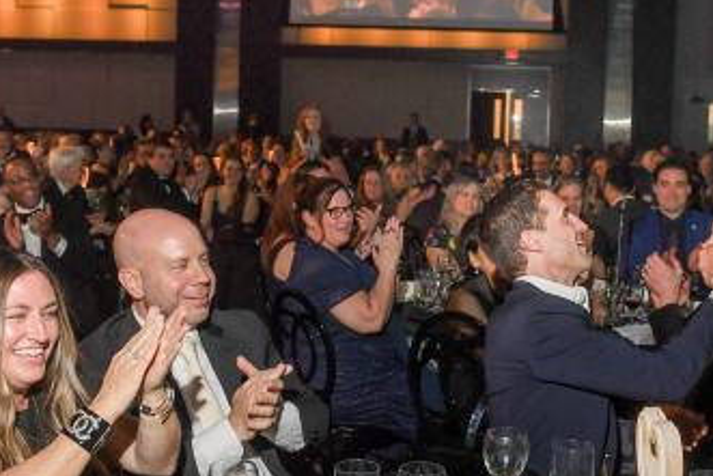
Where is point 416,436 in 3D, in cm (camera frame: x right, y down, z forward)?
(22, 73, 415)

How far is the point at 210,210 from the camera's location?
330 inches

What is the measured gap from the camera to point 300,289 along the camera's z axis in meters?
4.43

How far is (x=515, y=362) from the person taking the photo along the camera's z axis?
9.51ft

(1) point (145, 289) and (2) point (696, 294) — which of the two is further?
(2) point (696, 294)

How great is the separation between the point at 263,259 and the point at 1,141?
6.07 m

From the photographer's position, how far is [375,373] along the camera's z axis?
4.28 m

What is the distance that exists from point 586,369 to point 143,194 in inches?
173

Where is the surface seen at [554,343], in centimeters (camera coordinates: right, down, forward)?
(50, 27, 282)

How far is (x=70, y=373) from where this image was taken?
7.95 ft

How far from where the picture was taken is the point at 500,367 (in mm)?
2931

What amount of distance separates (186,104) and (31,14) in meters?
3.29

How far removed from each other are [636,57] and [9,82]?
9762 millimetres

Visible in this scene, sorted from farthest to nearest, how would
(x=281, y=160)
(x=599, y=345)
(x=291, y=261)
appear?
(x=281, y=160) → (x=291, y=261) → (x=599, y=345)

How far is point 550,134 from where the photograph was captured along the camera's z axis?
16.5 meters

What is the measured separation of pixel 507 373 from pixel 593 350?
0.24 metres

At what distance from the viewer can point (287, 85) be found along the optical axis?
56.5ft

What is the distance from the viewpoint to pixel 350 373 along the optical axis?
169 inches

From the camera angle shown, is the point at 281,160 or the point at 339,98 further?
the point at 339,98

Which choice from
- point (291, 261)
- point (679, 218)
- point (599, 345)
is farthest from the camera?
point (679, 218)

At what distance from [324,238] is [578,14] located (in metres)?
11.6

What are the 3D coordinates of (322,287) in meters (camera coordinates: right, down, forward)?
(-0.13, 0.19, 4.37)

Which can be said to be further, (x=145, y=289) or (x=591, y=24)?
(x=591, y=24)
